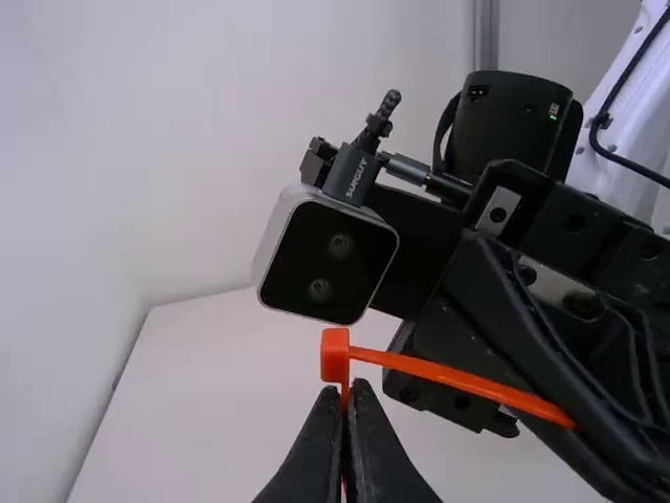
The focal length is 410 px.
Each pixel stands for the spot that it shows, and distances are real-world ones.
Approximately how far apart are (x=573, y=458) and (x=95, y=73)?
0.89m

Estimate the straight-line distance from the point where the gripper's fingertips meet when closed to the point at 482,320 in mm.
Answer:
51

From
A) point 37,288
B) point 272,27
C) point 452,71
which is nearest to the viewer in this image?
point 37,288

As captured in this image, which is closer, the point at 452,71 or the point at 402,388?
the point at 402,388

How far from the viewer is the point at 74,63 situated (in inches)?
28.06

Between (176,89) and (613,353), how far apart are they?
0.82 meters

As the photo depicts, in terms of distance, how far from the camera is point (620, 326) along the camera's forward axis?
12.5 centimetres

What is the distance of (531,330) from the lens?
0.342 ft

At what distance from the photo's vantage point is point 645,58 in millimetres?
272

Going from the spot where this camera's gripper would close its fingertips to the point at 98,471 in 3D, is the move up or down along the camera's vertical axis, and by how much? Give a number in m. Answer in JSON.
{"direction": "down", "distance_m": 0.247}

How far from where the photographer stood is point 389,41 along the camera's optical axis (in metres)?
0.80

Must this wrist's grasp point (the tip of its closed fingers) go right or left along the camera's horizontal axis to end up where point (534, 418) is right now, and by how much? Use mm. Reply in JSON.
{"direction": "right", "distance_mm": 45}

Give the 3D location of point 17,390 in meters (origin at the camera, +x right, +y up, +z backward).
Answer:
(-0.386, -0.159, -0.478)

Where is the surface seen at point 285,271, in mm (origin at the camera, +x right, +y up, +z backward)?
(-20, -6, -139)

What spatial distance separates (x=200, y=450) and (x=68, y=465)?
176mm

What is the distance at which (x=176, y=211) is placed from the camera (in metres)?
0.85

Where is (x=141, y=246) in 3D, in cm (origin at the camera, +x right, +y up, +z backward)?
(-43.0, 1.8, -86.6)

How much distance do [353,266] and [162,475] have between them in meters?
0.51

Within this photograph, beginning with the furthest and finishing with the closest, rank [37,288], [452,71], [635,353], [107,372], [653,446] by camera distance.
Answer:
[452,71] > [107,372] > [37,288] > [635,353] > [653,446]

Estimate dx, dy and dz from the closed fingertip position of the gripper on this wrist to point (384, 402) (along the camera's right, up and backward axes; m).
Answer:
(0.056, -0.172, -0.476)

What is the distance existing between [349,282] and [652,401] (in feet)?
0.30

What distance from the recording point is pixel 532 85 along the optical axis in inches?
7.99

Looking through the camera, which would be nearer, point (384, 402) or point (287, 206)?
point (287, 206)

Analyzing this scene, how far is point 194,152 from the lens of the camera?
0.81 meters

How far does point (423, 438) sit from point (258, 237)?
1.833ft

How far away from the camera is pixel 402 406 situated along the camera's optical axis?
562 mm

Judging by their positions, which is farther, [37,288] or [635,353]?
[37,288]
